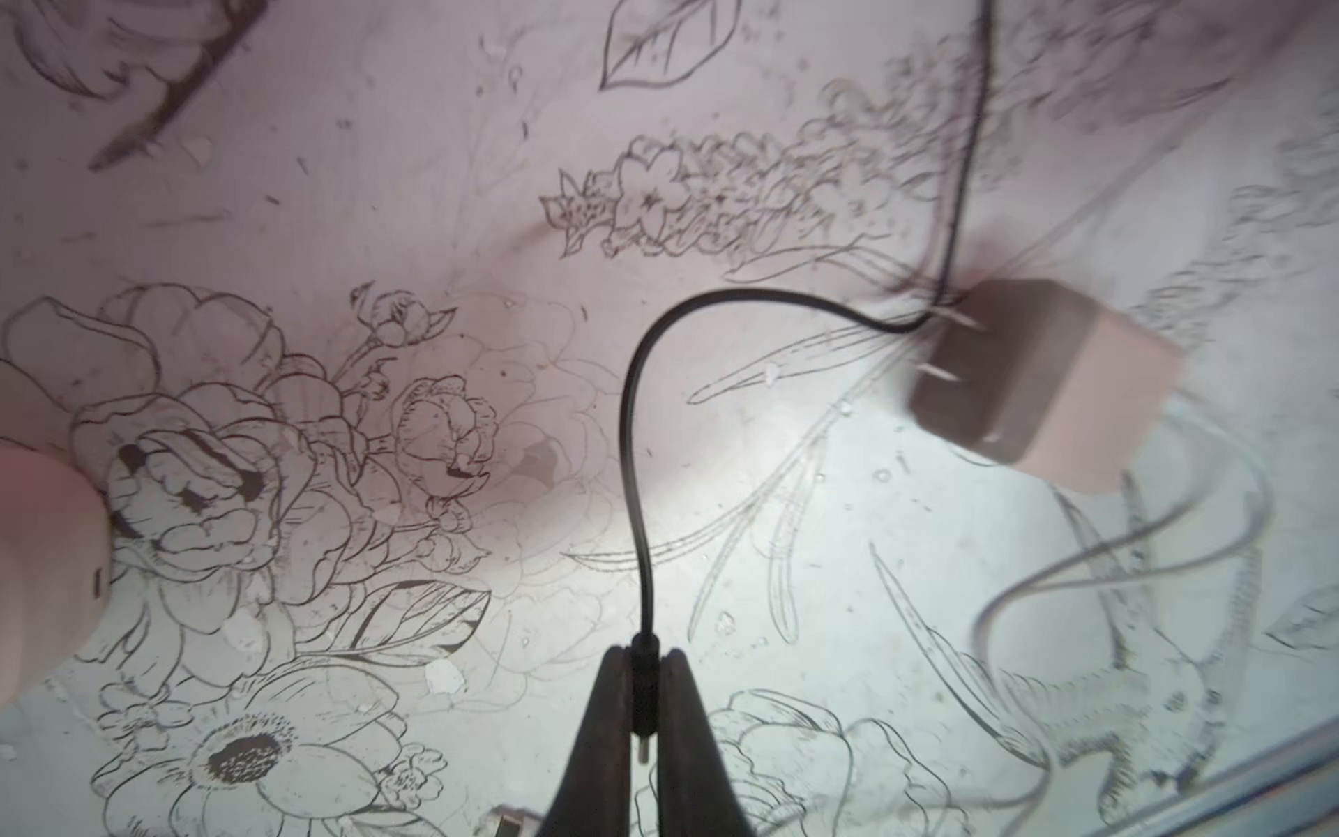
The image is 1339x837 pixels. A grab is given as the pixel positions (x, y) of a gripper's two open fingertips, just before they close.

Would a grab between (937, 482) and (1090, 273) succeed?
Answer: Yes

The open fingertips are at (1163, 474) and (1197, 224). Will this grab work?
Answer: No

